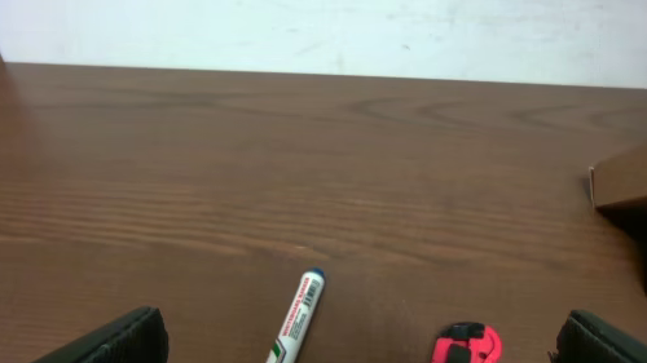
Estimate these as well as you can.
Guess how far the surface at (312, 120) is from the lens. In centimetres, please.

49 cm

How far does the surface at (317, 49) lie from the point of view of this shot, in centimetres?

57 cm

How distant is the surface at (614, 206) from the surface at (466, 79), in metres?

0.30 m

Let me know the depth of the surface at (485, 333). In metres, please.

0.24 m

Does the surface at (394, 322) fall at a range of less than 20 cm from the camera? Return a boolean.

false

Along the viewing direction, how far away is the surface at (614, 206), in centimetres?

32 cm

